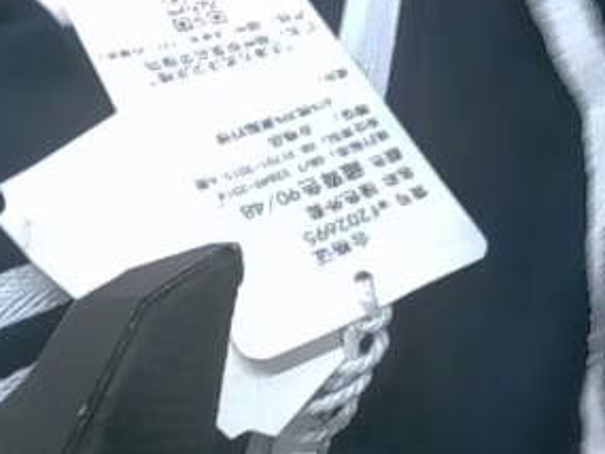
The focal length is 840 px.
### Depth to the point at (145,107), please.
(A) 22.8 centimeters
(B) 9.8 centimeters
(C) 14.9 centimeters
(C) 14.9 centimeters

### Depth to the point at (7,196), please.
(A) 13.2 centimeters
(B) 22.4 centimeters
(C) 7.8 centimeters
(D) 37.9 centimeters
(A) 13.2 centimeters

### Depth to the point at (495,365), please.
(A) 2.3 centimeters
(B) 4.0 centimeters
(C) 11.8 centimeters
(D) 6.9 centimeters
(C) 11.8 centimeters

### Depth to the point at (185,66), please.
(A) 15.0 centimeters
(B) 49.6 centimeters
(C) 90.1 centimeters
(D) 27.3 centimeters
(A) 15.0 centimeters

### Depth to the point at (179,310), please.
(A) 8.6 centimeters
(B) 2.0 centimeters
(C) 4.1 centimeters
(A) 8.6 centimeters

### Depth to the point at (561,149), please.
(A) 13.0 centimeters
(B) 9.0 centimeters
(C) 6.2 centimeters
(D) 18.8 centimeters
(A) 13.0 centimeters

